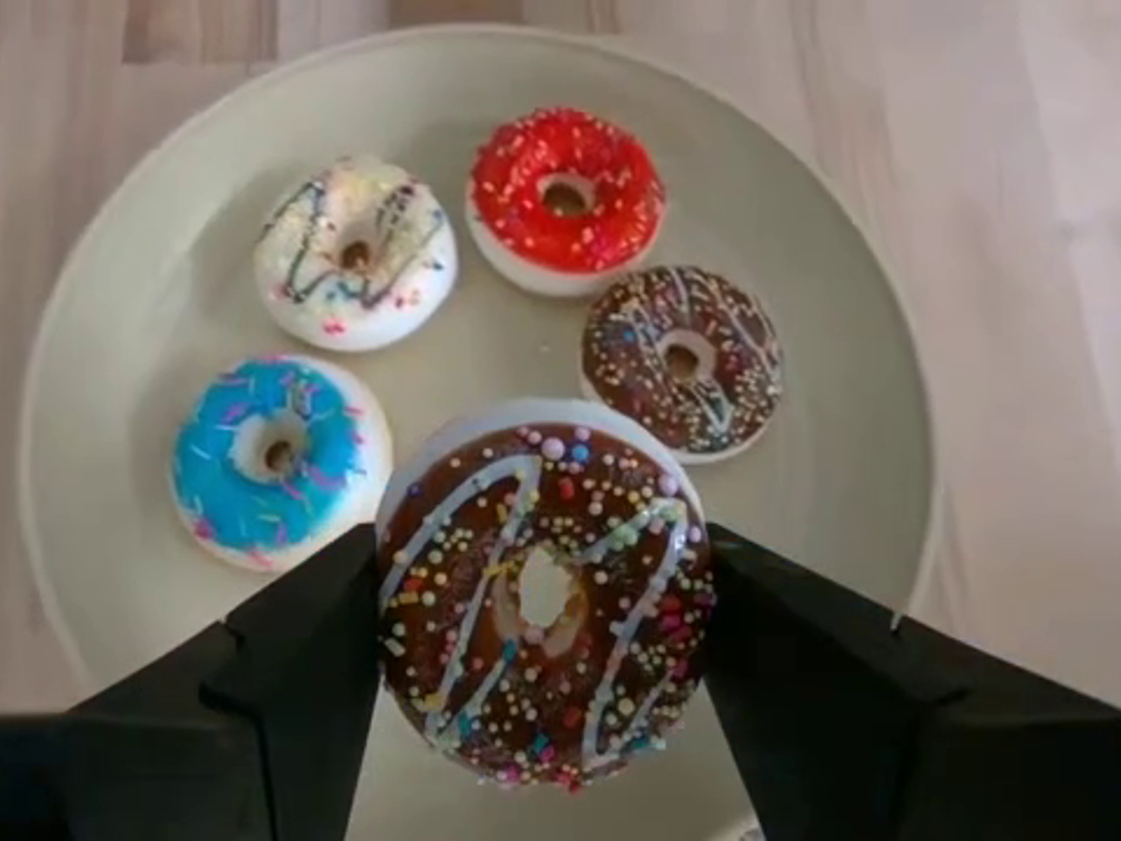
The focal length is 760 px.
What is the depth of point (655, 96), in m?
0.191
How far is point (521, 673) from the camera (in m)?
0.092
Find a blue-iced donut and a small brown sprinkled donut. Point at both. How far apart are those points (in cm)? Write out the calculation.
Blue-iced donut: at (281, 466), depth ≈ 16.5 cm
Small brown sprinkled donut: at (545, 594), depth ≈ 9.6 cm
Difference across the image ≈ 5.2 cm
Depth difference = 16.5 − 9.6 = 6.9 cm
Total distance = √(difference across the image² + depth difference²) = √(5.2² + 6.9²) = 8.6 cm
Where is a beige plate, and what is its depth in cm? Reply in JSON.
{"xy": [400, 94], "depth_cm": 19.1}
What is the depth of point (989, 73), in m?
0.227
